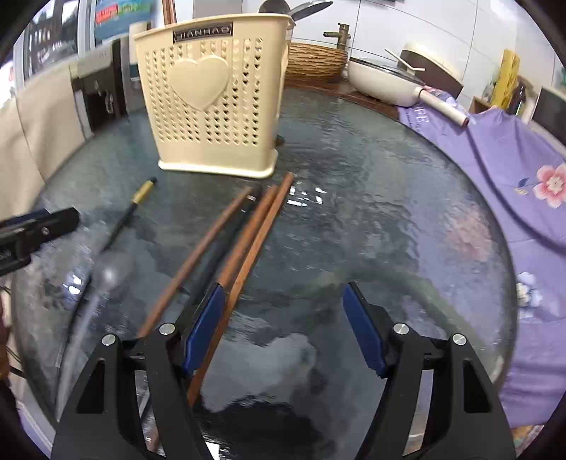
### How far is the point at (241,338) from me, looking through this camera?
11.4 cm

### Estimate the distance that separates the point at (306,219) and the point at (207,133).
12.2 cm

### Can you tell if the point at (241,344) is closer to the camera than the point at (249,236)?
yes

